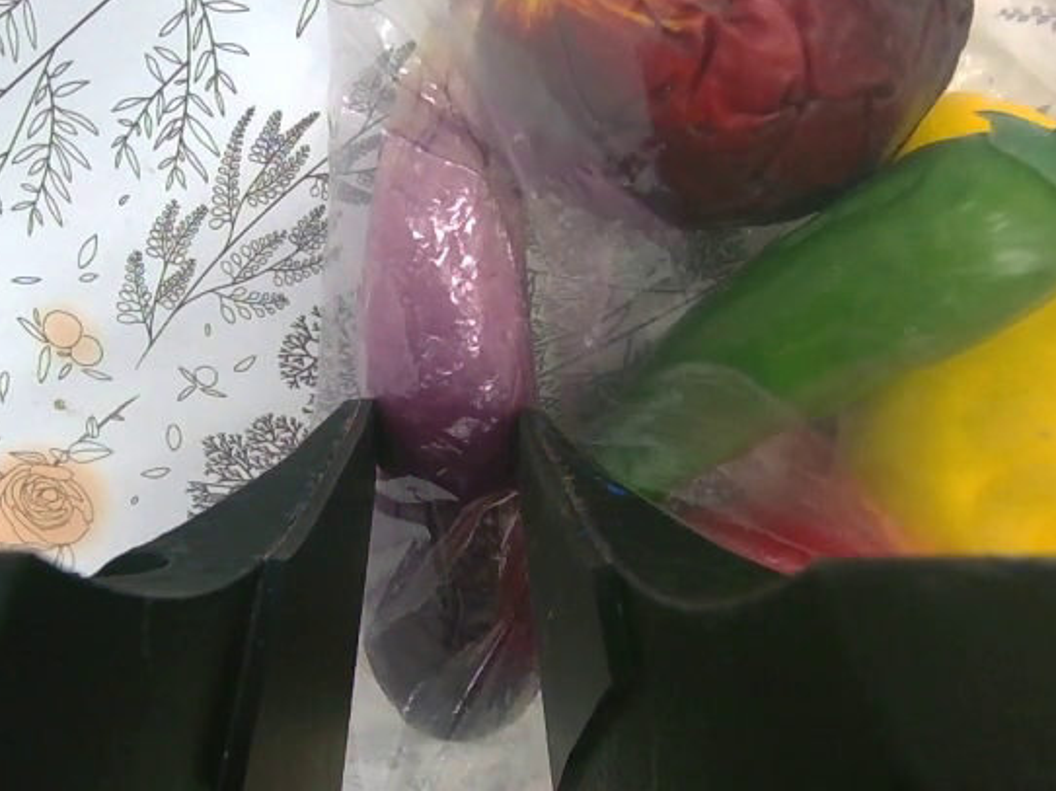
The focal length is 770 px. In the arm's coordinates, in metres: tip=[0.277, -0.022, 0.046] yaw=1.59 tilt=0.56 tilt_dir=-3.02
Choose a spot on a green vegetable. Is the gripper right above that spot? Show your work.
Green vegetable: pixel (963, 236)
Going straight down, the gripper lands at: (445, 422)
Offset right in the image ~ 0.082 m
Offset up in the image ~ 0.041 m
Image right, in the arm's axes = (cos(yaw), sin(yaw)) = (cos(1.59), sin(1.59)) = (-0.019, 1.000)
Image up, in the arm's axes = (-sin(yaw), cos(yaw)) = (-1.000, -0.019)
Move = offset right * image right + offset up * image up = 0.082 * (-0.019, 1.000) + 0.041 * (-1.000, -0.019) = (-0.043, 0.081) m
Target = tip + move = (0.277, -0.022) + (-0.043, 0.081) = (0.234, 0.059) m
Distance to move = sqrt((-0.043)**2 + 0.081**2) = 0.092 m
Lined up (within 0.02 m)? 0.092 >= 0.02, so no
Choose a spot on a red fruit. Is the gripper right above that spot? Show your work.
Red fruit: pixel (725, 32)
Going straight down, the gripper lands at: (445, 422)
Offset right in the image ~ 0.042 m
Offset up in the image ~ 0.071 m
Image right, in the arm's axes = (cos(yaw), sin(yaw)) = (cos(1.59), sin(1.59)) = (-0.019, 1.000)
Image up, in the arm's axes = (-sin(yaw), cos(yaw)) = (-1.000, -0.019)
Move = offset right * image right + offset up * image up = 0.042 * (-0.019, 1.000) + 0.071 * (-1.000, -0.019) = (-0.072, 0.041) m
Target = tip + move = (0.277, -0.022) + (-0.072, 0.041) = (0.205, 0.019) m
Distance to move = sqrt((-0.072)**2 + 0.041**2) = 0.083 m
Lined up (within 0.02 m)? 0.083 >= 0.02, so no
